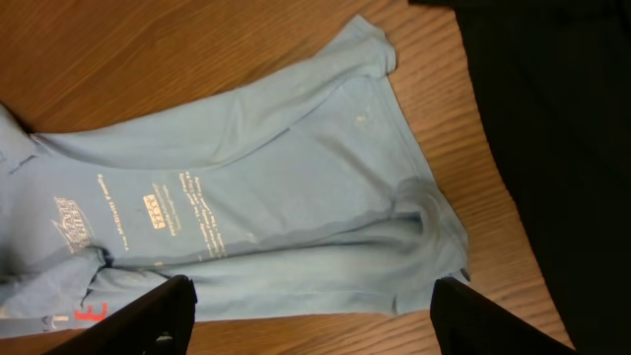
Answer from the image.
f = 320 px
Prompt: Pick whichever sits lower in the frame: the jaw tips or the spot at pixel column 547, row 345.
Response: The spot at pixel column 547, row 345

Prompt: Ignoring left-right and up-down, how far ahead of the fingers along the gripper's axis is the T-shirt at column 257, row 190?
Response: 0.231m

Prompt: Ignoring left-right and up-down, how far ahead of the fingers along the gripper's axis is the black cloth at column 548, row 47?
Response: 0.193m

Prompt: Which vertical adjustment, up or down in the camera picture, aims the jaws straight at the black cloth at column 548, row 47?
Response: Up

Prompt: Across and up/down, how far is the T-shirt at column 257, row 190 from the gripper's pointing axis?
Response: Left 0.060m, then down 0.084m

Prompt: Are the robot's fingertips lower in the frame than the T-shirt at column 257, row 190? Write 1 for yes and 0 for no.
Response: 1

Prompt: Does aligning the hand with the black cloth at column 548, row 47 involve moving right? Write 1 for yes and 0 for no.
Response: 1

